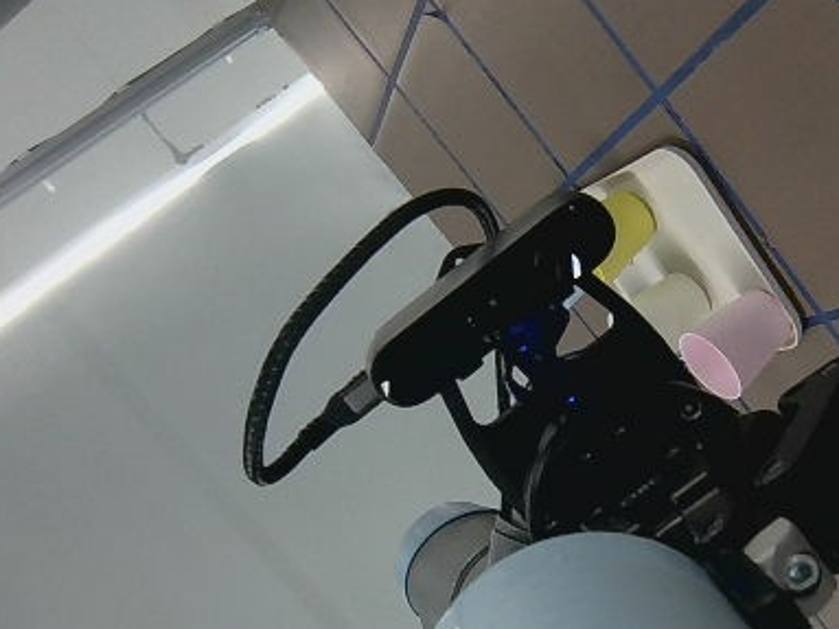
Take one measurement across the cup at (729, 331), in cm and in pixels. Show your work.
Physical size: about 6.7 cm
Edges: (711, 313), (763, 366)
Size in the image = sqrt((763 - 711)^2 + (366 - 313)^2) = 74 px
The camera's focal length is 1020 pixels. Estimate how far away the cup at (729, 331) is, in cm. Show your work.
Distance = focal length * physical size / size in the image = 1020 * 6.7 / 74 = 92.4 cm
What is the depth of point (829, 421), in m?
0.27
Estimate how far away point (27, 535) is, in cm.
214.1
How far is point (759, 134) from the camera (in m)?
0.79
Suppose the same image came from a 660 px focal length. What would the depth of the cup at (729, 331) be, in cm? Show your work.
Distance = focal length * physical size / size in the image = 660 * 6.7 / 74 = 59.8 cm
